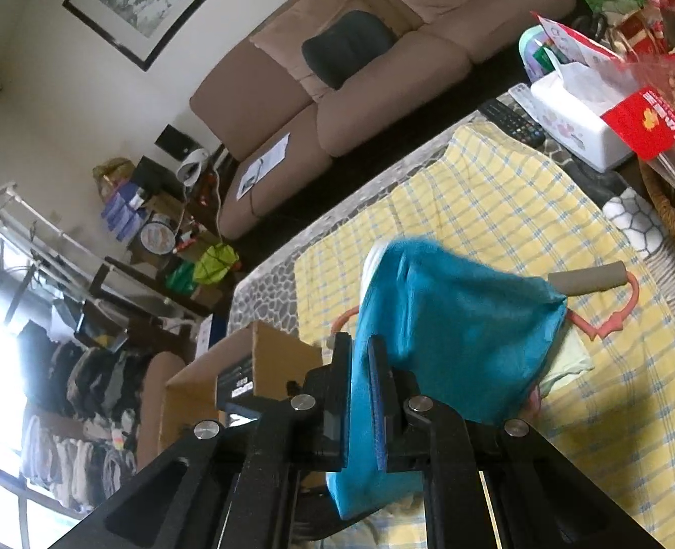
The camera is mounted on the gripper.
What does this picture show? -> A tilted view of a cluttered living room shows a black gripper in front of a blue cloth on a table with a yellow checked cover.
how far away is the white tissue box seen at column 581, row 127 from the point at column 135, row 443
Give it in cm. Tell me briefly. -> Straight line: 142.9 cm.
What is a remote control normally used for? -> It is used to operate a device such as a television from a distance.
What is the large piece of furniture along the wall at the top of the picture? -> It is a brown sofa.
